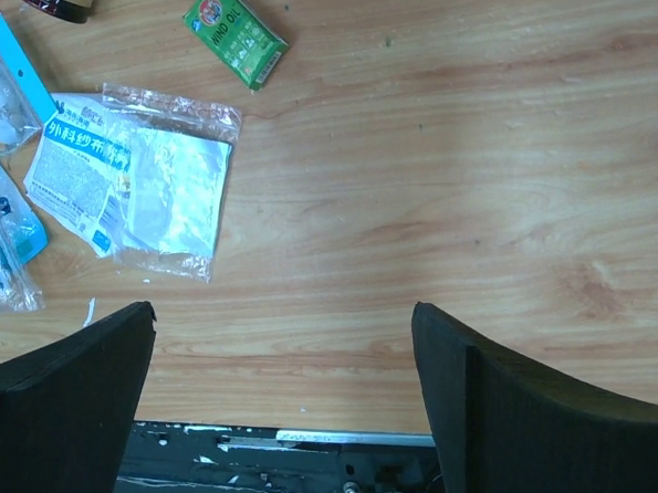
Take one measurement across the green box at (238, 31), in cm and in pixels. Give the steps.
True size ≈ 3.4 cm
Edges: (216, 55), (255, 14)
Size in pixels = √((255 − 216)² + (55 − 14)²) = 57 px
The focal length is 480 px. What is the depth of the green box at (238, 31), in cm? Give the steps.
Depth = focal length × true size ÷ size in pixels = 480 × 3.4 ÷ 57 = 28.6 cm
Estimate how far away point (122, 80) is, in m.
0.336
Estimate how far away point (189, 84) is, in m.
0.323
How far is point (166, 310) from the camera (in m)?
0.389
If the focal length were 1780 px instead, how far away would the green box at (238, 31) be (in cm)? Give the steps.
Depth = focal length × true size ÷ size in pixels = 1780 × 3.4 ÷ 57 = 106.2 cm
